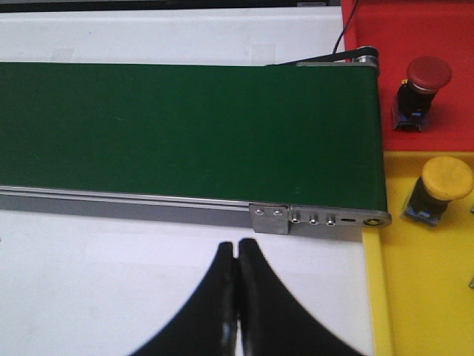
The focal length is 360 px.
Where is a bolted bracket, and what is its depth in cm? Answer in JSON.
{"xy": [269, 218], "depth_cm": 32.5}
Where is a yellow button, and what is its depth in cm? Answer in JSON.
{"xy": [448, 178], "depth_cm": 29.0}
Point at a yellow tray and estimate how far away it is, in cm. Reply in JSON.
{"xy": [420, 265], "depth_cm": 33.5}
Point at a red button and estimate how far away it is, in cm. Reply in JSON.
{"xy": [430, 73], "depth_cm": 33.4}
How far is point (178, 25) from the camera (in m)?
0.518
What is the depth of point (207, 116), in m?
0.355
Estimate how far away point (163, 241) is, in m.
0.377
